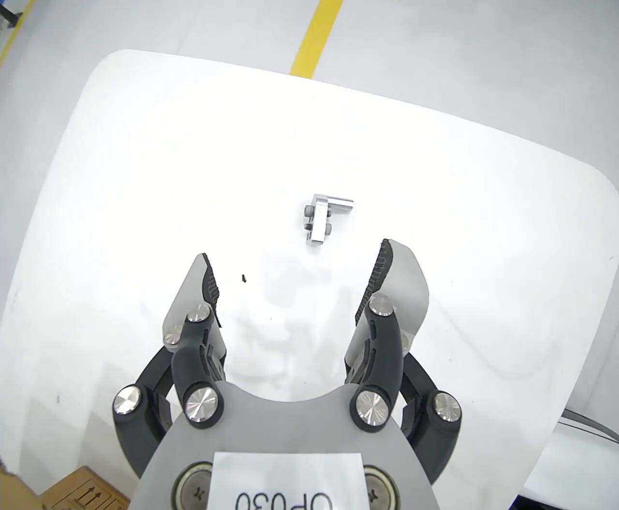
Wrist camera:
### What's the distance to the surface at (x=56, y=92) from the camera position? Roughly is fine.
Relative to the camera, the surface at (x=56, y=92) sits at a depth of 1.2 m.

### How much distance lies between the surface at (x=133, y=41) and the surface at (x=56, y=92), point to point? Roughly is fine.
Between the surface at (x=133, y=41) and the surface at (x=56, y=92), the distance is 0.6 m.

### What is the Euclidean distance between the surface at (x=72, y=45) and the surface at (x=75, y=77)? Roughly is fine.
Taking depth into account, the surface at (x=72, y=45) and the surface at (x=75, y=77) are 0.3 m apart.

